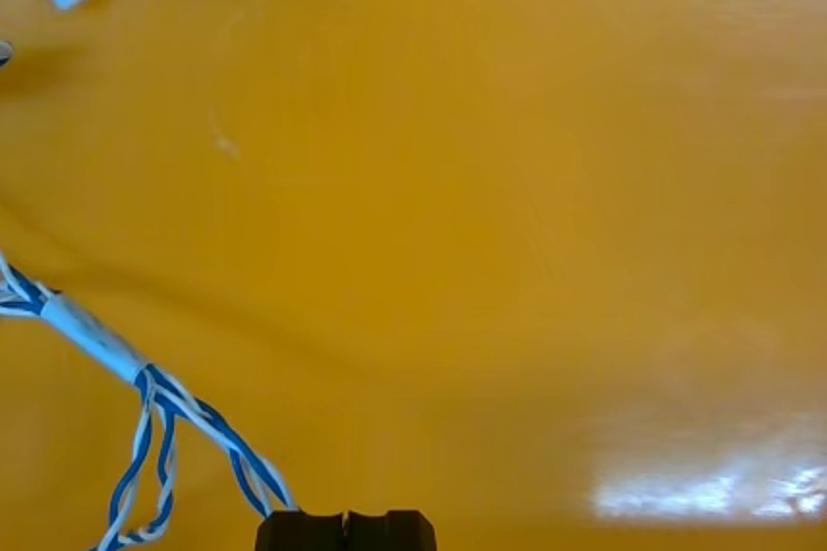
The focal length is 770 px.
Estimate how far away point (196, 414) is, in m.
0.141
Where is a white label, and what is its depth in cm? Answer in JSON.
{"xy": [72, 321], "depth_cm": 13.6}
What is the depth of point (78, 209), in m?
0.131
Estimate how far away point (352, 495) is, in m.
0.146
